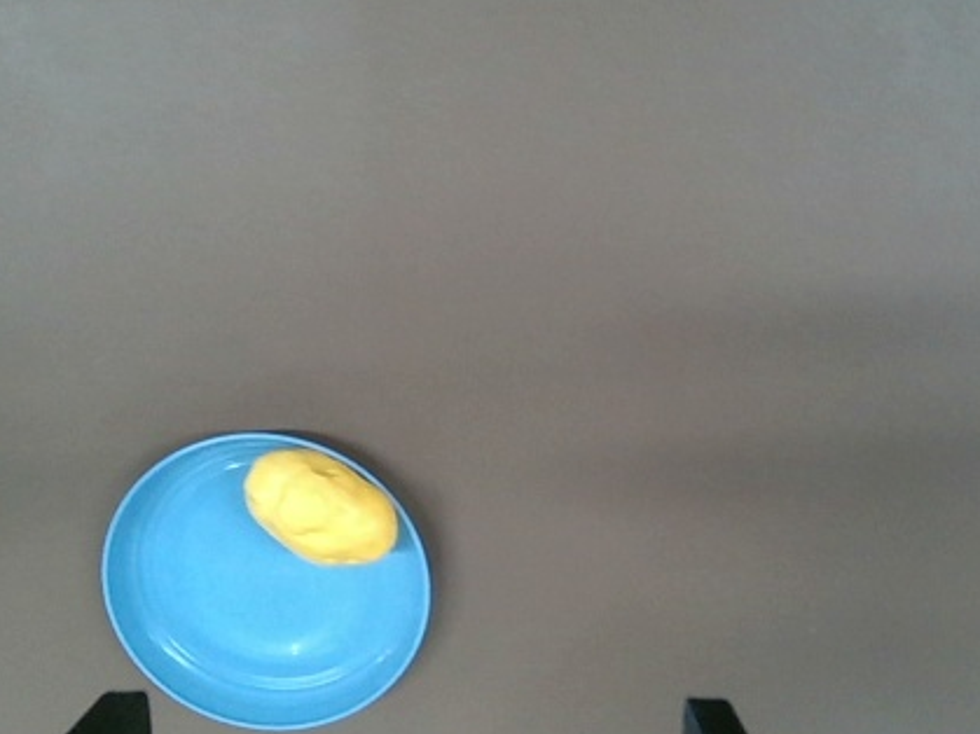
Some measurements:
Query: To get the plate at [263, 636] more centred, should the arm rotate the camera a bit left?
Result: yes
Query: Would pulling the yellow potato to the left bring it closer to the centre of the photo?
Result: no
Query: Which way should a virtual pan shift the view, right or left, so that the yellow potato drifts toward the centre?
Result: left
